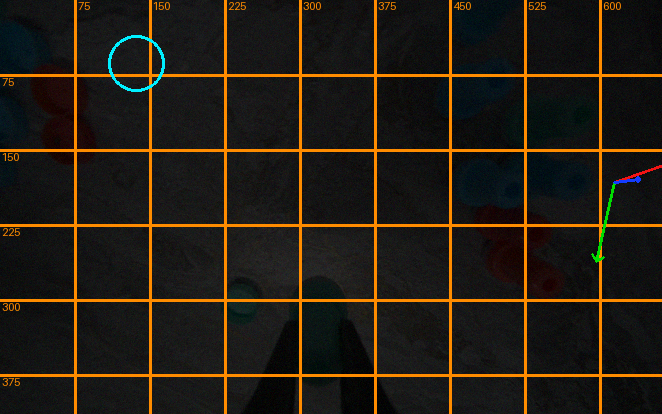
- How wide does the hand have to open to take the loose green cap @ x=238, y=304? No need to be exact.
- 26 mm
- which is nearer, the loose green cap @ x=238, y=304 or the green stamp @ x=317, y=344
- the green stamp
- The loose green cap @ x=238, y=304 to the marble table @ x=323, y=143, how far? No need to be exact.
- 119 mm
